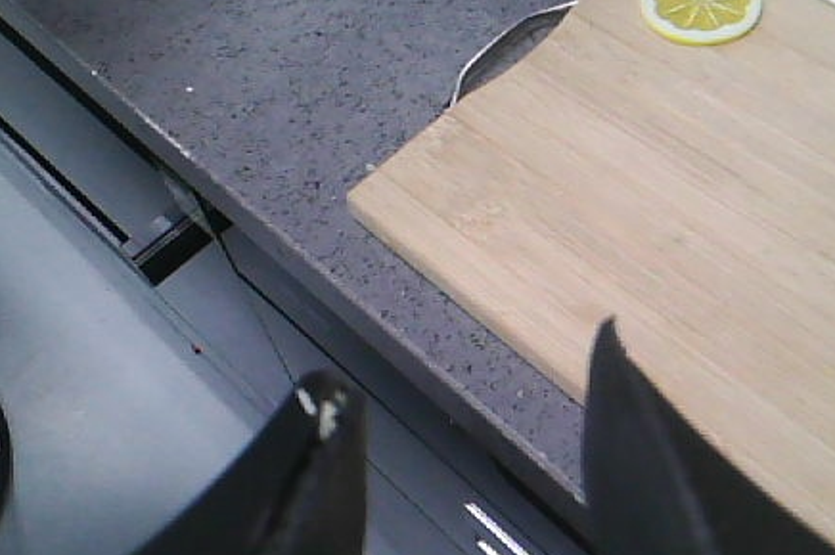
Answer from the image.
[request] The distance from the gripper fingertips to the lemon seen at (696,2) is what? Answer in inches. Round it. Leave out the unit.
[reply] 15
